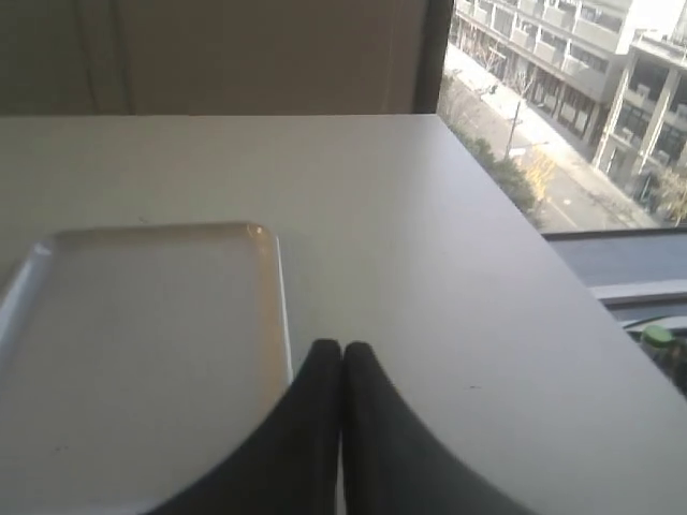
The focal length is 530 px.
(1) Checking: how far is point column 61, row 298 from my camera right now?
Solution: 40.2 cm
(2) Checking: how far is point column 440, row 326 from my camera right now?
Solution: 39.1 cm
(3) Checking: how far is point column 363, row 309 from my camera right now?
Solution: 40.5 cm
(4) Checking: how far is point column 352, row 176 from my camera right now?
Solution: 60.0 cm
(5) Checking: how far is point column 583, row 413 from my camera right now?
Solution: 32.9 cm
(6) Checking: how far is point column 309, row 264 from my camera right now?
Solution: 45.3 cm
